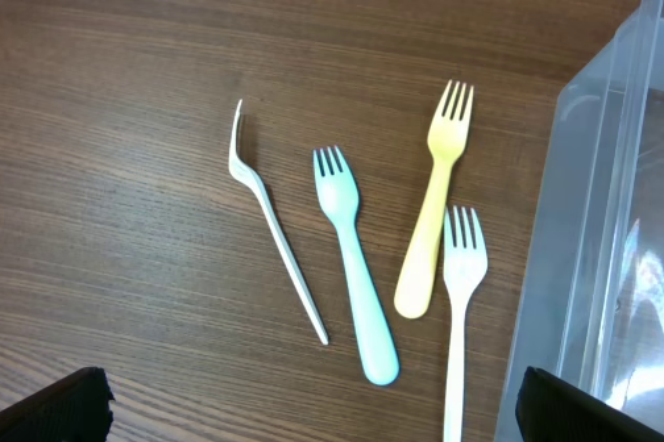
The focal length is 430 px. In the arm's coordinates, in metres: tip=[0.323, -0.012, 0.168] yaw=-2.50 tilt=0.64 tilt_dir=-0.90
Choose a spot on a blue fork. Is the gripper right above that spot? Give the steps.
Blue fork: at (333, 176)
Where the gripper would land: (319, 343)
Error right in the image ≈ 0.009 m
Error up in the image ≈ 0.106 m
Image right, in the arm's axes = (cos(yaw), sin(yaw)) = (cos(-2.50), sin(-2.50)) = (-0.801, -0.598)
Image up, in the arm's axes = (-sin(yaw), cos(yaw)) = (0.598, -0.801)
Move = error right × image right + error up × image up = 0.009 × (-0.801, -0.598) + 0.106 × (0.598, -0.801) = (0.056, -0.090) m
New position = tip + move = (0.323, -0.012) + (0.056, -0.090) = (0.379, -0.102) m
Length of the move = √(0.056² + (-0.090)²) = 0.106 m
Lined up (within 0.02 m)? 0.106 ≥ 0.02, so no
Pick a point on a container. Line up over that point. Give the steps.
Container: at (626, 317)
Where the gripper would land: (319, 343)
Error right in the image ≈ 0.195 m
Error up in the image ≈ 0.018 m
Image right, in the arm's axes = (cos(yaw), sin(yaw)) = (cos(-2.50), sin(-2.50)) = (-0.801, -0.598)
Image up, in the arm's axes = (-sin(yaw), cos(yaw)) = (0.598, -0.801)
Move = error right × image right + error up × image up = 0.195 × (-0.801, -0.598) + 0.018 × (0.598, -0.801) = (-0.145, -0.131) m
New position = tip + move = (0.323, -0.012) + (-0.145, -0.131) = (0.178, -0.143) m
Length of the move = √((-0.145)² + (-0.131)²) = 0.195 m
Lined up before the move (within 0.02 m)? 0.195 ≥ 0.02, so no
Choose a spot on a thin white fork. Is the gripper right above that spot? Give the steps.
Thin white fork: at (465, 251)
Where the gripper would land: (319, 343)
Error right in the image ≈ 0.091 m
Error up in the image ≈ 0.057 m
Image right, in the arm's axes = (cos(yaw), sin(yaw)) = (cos(-2.50), sin(-2.50)) = (-0.801, -0.598)
Image up, in the arm's axes = (-sin(yaw), cos(yaw)) = (0.598, -0.801)
Move = error right × image right + error up × image up = 0.091 × (-0.801, -0.598) + 0.057 × (0.598, -0.801) = (-0.039, -0.100) m
New position = tip + move = (0.323, -0.012) + (-0.039, -0.100) = (0.284, -0.112) m
Length of the move = √((-0.039)² + (-0.100)²) = 0.107 m
Lined up (within 0.02 m)? 0.107 ≥ 0.02, so no
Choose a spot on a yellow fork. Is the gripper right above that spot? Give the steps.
Yellow fork: at (451, 122)
Where the gripper would land: (319, 343)
Error right in the image ≈ 0.088 m
Error up in the image ≈ 0.146 m
Image right, in the arm's axes = (cos(yaw), sin(yaw)) = (cos(-2.50), sin(-2.50)) = (-0.801, -0.598)
Image up, in the arm's axes = (-sin(yaw), cos(yaw)) = (0.598, -0.801)
Move = error right × image right + error up × image up = 0.088 × (-0.801, -0.598) + 0.146 × (0.598, -0.801) = (0.017, -0.170) m
New position = tip + move = (0.323, -0.012) + (0.017, -0.170) = (0.340, -0.182) m
Length of the move = √(0.017² + (-0.170)²) = 0.171 m
Lined up (within 0.02 m)? 0.171 ≥ 0.02, so no
